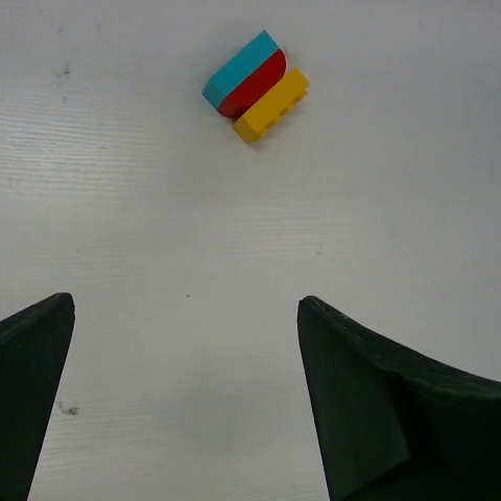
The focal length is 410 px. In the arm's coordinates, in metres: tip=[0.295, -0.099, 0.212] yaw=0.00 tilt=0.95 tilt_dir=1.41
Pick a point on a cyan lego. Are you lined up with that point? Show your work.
Cyan lego: at (240, 71)
Spot straight below the gripper: (141, 287)
Gap right in the image ≈ 0.073 m
Gap up in the image ≈ 0.170 m
Image right, in the arm's axes = (cos(yaw), sin(yaw)) = (cos(0.00), sin(0.00)) = (1.000, 0.000)
Image up, in the arm's axes = (-sin(yaw), cos(yaw)) = (0.000, 1.000)
Move = gap right × image right + gap up × image up = 0.073 × (1.000, 0.000) + 0.170 × (0.000, 1.000) = (0.073, 0.170) m
Target = tip + move = (0.295, -0.099) + (0.073, 0.170) = (0.368, 0.071) m
Length of the move = √(0.073² + 0.170²) = 0.185 m
Lined up (within 0.02 m)? 0.185 ≥ 0.02, so no
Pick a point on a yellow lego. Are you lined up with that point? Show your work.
Yellow lego: at (272, 103)
Spot straight below the gripper: (141, 287)
Gap right in the image ≈ 0.100 m
Gap up in the image ≈ 0.147 m
Image right, in the arm's axes = (cos(yaw), sin(yaw)) = (cos(0.00), sin(0.00)) = (1.000, 0.000)
Image up, in the arm's axes = (-sin(yaw), cos(yaw)) = (0.000, 1.000)
Move = gap right × image right + gap up × image up = 0.100 × (1.000, 0.000) + 0.147 × (0.000, 1.000) = (0.100, 0.147) m
Target = tip + move = (0.295, -0.099) + (0.100, 0.147) = (0.395, 0.048) m
Length of the move = √(0.100² + 0.147²) = 0.178 m
Lined up (within 0.02 m)? 0.178 ≥ 0.02, so no
